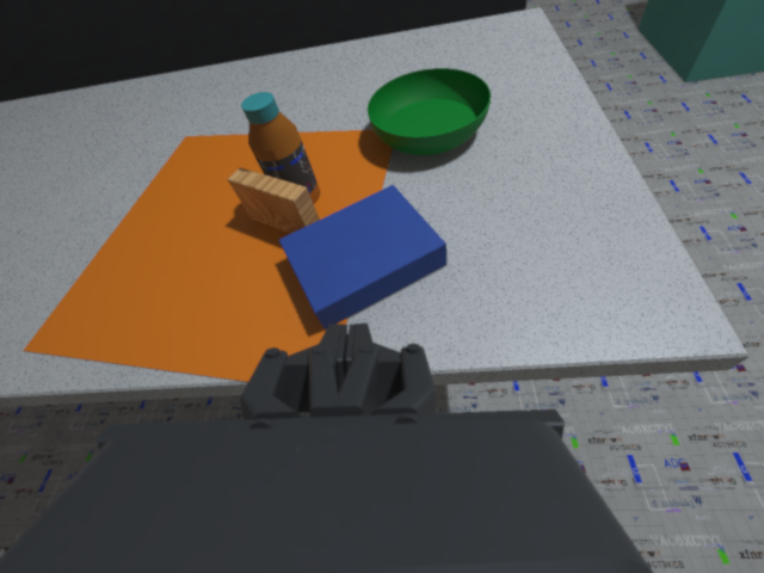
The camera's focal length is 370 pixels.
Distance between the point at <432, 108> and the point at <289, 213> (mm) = 241
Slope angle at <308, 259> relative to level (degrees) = 0
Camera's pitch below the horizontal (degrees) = 54
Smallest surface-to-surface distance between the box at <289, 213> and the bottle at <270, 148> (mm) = 6
